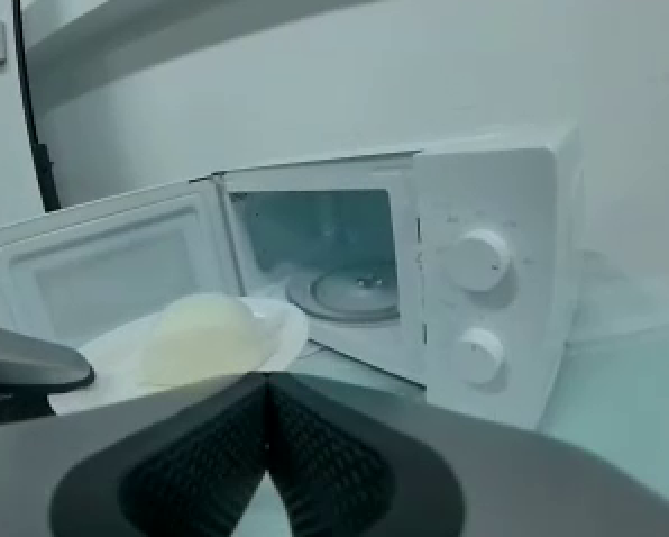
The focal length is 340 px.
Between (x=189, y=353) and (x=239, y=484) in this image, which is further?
(x=189, y=353)

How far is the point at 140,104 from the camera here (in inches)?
30.44

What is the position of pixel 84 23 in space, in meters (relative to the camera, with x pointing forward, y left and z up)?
(0.596, 0.657, 0.644)

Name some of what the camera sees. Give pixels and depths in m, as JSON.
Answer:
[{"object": "plate", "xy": [117, 360], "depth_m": 0.199}]

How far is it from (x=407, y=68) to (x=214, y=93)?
0.479 meters

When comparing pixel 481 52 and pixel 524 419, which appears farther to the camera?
pixel 481 52

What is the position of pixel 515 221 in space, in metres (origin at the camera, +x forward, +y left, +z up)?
(0.209, -0.115, 0.026)

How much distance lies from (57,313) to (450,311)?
45.2 centimetres

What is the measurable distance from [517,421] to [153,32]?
107.7cm

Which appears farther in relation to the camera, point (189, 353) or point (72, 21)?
point (72, 21)

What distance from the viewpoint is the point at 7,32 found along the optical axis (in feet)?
1.484

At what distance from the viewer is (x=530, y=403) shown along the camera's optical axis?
0.874 ft

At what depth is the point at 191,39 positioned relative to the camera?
0.692m

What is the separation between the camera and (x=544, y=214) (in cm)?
19.7

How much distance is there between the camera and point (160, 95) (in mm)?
759

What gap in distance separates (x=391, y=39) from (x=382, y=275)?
51.9 centimetres

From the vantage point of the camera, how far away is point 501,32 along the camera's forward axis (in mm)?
614

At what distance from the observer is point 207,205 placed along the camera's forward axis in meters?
0.467
